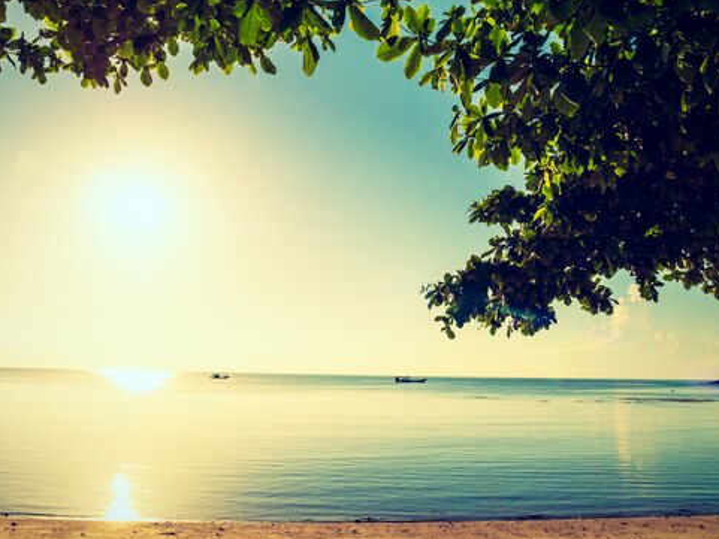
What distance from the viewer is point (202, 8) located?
4.72 meters

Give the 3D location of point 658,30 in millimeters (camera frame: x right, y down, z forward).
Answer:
(1933, -1550, 4687)

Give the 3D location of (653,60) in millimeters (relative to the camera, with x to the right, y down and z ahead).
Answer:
(1919, -1367, 4720)

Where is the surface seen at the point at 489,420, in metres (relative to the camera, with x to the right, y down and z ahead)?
(13.70, 15.99, 75.18)

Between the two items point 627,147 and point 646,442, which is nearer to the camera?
point 627,147

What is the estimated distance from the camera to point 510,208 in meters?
10.7

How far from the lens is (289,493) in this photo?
26827mm

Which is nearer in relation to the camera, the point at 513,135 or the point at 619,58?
the point at 619,58

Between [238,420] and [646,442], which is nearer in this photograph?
[646,442]

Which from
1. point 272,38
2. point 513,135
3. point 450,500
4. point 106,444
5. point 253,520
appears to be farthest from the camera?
point 106,444

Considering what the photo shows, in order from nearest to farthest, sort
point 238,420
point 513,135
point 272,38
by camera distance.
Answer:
point 272,38 < point 513,135 < point 238,420

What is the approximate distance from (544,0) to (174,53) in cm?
389

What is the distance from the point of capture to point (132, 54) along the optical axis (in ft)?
21.9

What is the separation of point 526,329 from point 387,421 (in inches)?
2318

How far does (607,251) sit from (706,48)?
528cm

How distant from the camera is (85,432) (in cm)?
5299

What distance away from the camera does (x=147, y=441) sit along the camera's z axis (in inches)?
1854

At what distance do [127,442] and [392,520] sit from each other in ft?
97.2

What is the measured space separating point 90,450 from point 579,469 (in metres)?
27.5

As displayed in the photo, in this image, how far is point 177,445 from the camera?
43788 millimetres

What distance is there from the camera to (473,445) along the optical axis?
46199mm

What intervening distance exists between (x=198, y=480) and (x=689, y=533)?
19.0 m

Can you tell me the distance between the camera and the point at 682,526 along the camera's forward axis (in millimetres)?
21229
